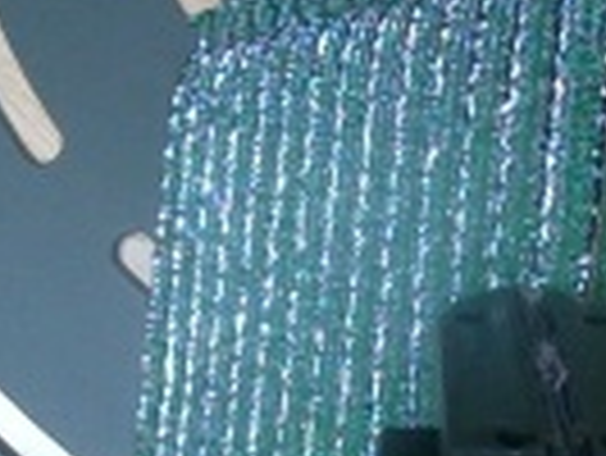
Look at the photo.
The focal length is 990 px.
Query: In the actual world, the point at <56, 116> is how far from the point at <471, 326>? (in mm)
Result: Roughly 117 millimetres in a straight line.
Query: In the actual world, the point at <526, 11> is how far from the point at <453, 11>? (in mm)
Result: Roughly 14 millimetres in a straight line.
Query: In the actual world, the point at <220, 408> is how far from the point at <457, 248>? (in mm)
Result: Roughly 55 millimetres in a straight line.
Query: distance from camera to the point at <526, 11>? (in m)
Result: The depth is 0.129 metres.
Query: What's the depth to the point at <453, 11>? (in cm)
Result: Its depth is about 14.0 centimetres.
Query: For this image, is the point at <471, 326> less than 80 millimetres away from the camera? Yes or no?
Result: No.
